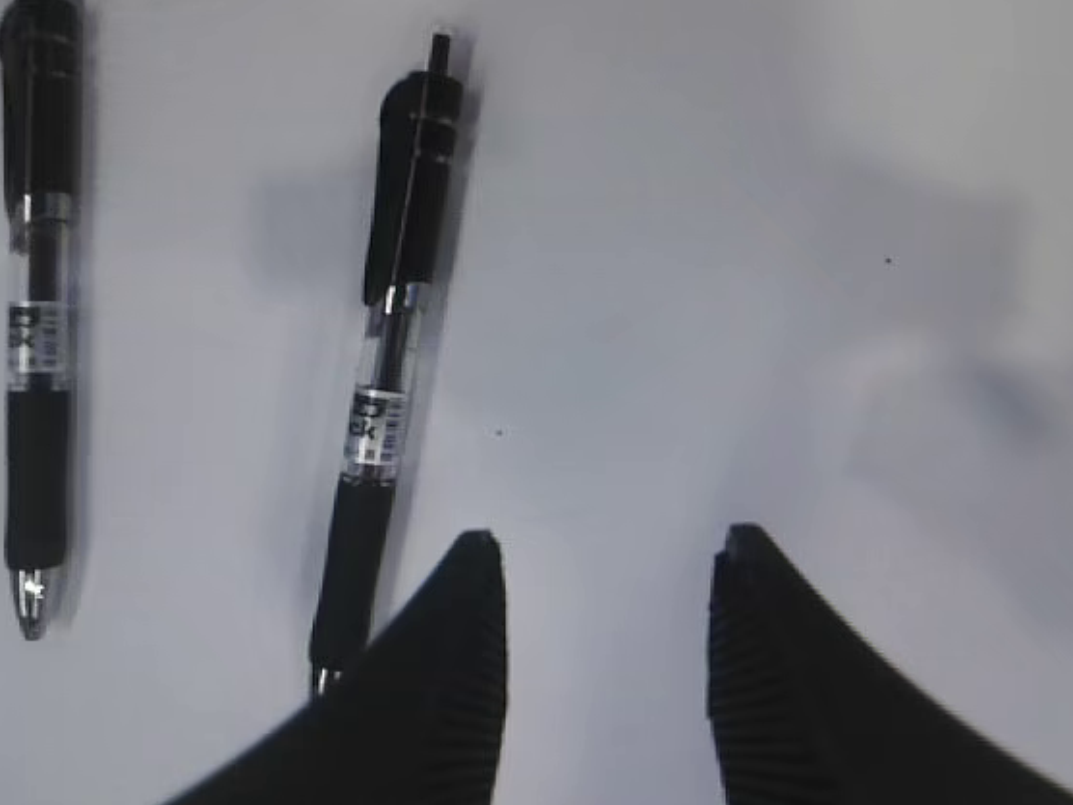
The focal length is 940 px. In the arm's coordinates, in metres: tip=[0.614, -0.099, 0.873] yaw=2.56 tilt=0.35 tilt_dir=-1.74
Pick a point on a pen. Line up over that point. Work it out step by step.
Pen: pixel (37, 35)
Where the gripper would land: (646, 440)
Error right in the picture ≈ -0.131 m
Error up in the picture ≈ 0.084 m
Picture right, in the arm's axes = (cos(yaw), sin(yaw)) = (cos(2.56), sin(2.56)) = (-0.836, 0.549)
Picture up, in the arm's axes = (-sin(yaw), cos(yaw)) = (-0.549, -0.836)
Move = error right × picture right + error up × picture up = -0.131 × (-0.836, 0.549) + 0.084 × (-0.549, -0.836) = (0.063, -0.142) m
Goal = tip + move = (0.614, -0.099) + (0.063, -0.142) = (0.677, -0.241) m
Distance to move = √(0.063² + (-0.142)²) = 0.155 m
Lined up before the move (within 0.02 m)? 0.155 ≥ 0.02, so no
